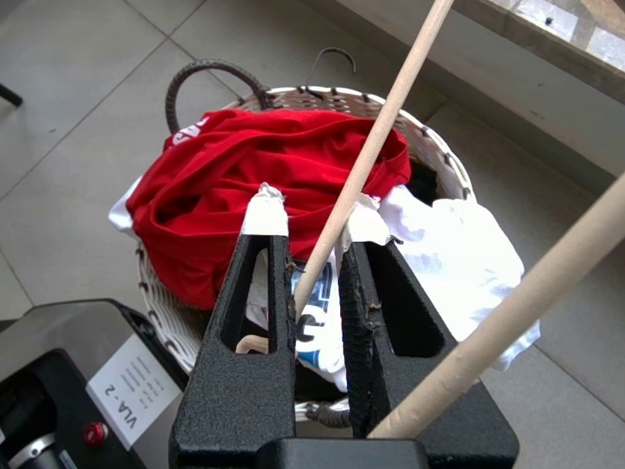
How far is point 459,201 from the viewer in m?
0.463

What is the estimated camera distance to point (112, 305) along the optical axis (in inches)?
24.83

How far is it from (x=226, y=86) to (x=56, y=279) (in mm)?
542

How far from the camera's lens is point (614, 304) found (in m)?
0.739

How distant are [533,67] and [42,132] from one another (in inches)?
41.01

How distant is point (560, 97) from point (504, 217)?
213 mm

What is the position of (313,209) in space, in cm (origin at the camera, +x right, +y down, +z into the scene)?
(-0.1, -2.4, 46.5)

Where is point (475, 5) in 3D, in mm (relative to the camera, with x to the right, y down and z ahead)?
(206, -294, 635)

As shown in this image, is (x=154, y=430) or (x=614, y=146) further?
(x=614, y=146)

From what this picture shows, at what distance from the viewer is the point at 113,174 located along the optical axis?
102.0cm

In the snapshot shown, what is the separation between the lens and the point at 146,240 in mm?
480

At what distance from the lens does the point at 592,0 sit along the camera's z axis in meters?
0.581

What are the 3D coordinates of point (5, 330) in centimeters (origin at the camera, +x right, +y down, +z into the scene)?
(-45.3, 14.2, 68.0)

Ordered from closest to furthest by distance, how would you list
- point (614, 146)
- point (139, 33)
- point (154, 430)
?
point (154, 430), point (614, 146), point (139, 33)

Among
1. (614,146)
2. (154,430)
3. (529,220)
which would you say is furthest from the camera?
(529,220)

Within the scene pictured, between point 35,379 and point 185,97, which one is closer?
point 35,379

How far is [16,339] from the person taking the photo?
66.0 cm

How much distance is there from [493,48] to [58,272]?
89.9 centimetres

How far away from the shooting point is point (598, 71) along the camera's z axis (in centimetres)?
57.2

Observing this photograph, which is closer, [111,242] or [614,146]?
[614,146]

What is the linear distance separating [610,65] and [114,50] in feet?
3.364

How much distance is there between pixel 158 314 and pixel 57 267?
58.9cm

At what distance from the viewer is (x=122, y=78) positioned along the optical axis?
109.8 centimetres
